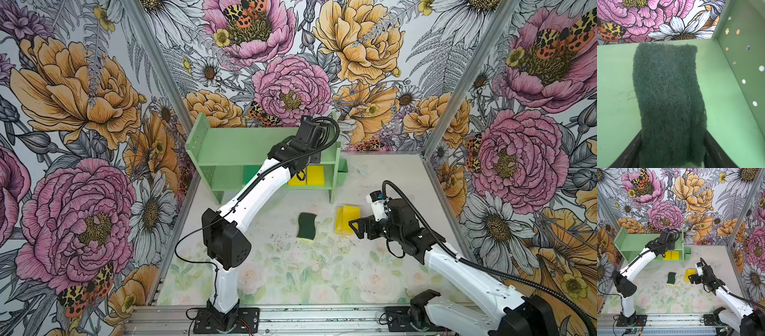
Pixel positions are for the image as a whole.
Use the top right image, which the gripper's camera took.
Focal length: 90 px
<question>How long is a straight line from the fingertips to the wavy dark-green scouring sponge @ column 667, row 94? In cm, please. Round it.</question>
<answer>~4 centimetres</answer>
